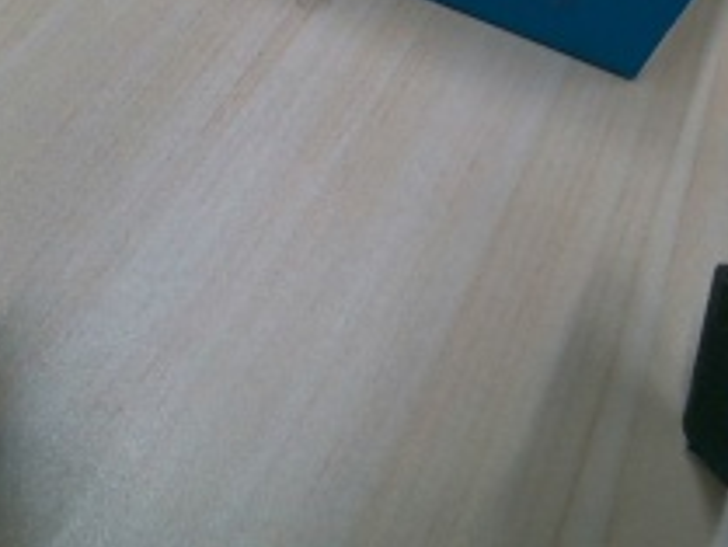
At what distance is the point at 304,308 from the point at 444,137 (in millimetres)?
36

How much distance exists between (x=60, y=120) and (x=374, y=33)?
5.4 cm

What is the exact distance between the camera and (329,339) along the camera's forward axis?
103 millimetres

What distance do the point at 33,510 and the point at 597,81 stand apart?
0.106 m

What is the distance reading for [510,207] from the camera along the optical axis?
0.117 meters

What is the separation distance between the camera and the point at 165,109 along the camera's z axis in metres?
0.115

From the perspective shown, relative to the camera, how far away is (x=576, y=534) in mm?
98

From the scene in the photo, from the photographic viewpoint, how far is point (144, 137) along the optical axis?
11.2 centimetres

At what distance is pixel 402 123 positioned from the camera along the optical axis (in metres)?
0.120

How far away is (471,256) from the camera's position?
112 mm

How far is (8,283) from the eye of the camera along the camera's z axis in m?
0.099

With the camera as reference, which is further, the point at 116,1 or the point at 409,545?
the point at 116,1

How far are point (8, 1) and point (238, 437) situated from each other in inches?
3.29

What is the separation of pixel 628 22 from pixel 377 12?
3.9 centimetres

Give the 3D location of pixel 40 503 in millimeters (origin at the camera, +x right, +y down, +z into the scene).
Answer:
(-40, 28, 88)

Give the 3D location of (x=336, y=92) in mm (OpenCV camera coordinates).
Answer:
(-5, -29, 121)

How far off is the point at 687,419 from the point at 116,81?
95mm

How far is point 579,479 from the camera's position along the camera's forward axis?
0.101 m

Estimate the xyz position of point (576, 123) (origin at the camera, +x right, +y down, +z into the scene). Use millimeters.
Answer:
(33, -24, 125)
